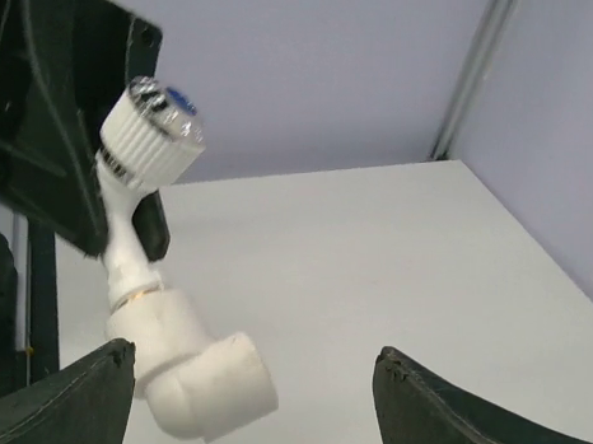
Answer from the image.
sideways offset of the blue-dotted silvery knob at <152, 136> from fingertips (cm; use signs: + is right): -3.8
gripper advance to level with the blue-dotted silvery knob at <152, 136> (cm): 8.4
